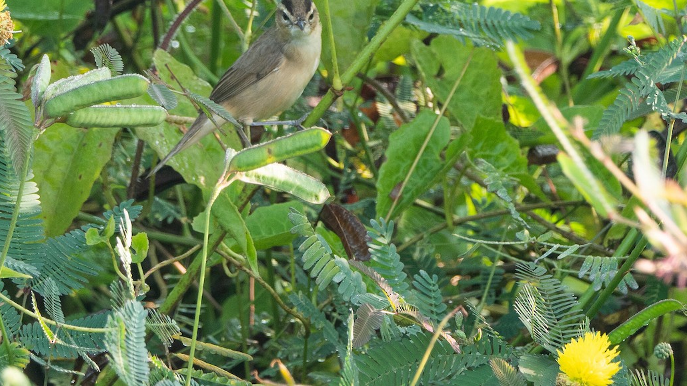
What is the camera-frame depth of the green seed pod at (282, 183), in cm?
433.3
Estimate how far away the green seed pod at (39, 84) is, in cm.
432.3
